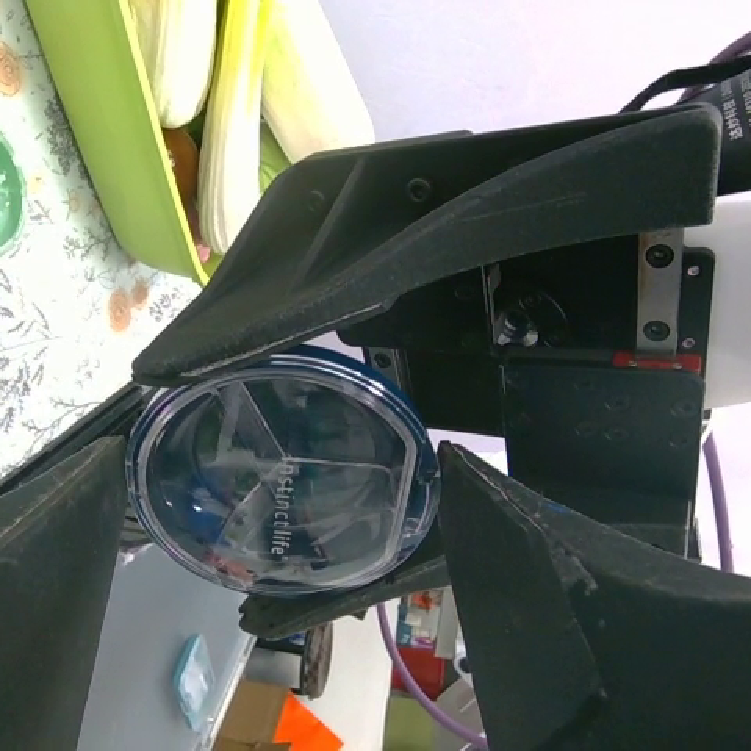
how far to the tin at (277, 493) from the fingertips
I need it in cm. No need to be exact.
1 cm

